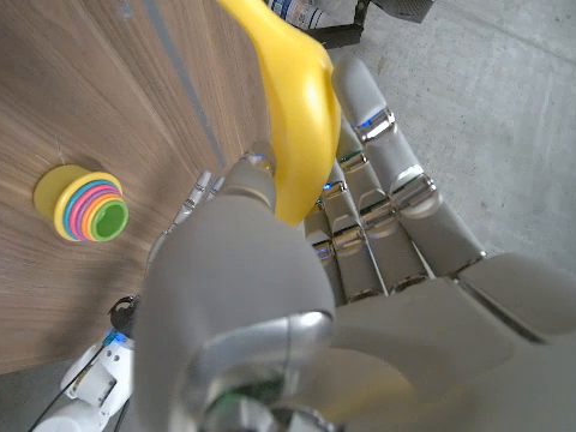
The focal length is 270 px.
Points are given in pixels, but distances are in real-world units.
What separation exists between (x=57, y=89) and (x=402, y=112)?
114.0 cm

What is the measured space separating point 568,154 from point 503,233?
1.702 feet

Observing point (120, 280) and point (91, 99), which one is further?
point (120, 280)

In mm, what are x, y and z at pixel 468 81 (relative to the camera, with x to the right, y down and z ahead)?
(834, -569, 1202)

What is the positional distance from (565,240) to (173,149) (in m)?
1.385

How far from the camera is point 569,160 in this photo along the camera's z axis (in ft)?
3.565

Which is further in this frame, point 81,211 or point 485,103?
point 485,103

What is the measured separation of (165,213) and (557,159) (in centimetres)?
152.2

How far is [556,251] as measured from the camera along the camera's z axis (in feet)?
3.117

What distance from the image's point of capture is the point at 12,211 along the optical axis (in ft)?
1.020

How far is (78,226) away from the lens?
1.038ft

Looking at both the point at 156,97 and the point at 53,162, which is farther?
the point at 156,97

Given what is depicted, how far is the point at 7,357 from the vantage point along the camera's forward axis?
15.05 inches

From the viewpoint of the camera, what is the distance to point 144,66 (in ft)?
1.266

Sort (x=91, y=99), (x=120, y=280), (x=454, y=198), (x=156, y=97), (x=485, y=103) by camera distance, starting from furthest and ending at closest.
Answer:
(x=485, y=103), (x=454, y=198), (x=120, y=280), (x=156, y=97), (x=91, y=99)

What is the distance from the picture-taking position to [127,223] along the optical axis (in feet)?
1.598

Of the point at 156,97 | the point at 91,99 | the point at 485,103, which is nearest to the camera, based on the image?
the point at 91,99

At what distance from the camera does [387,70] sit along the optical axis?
3.925ft

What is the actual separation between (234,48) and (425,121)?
0.894 meters

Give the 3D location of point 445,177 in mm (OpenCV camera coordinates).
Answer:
(635, -142, 1035)

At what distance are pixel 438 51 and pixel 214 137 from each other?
3.979 ft

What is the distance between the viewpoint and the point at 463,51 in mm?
1259

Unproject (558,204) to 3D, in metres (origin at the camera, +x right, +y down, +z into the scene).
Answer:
(1.100, -0.042, 1.016)
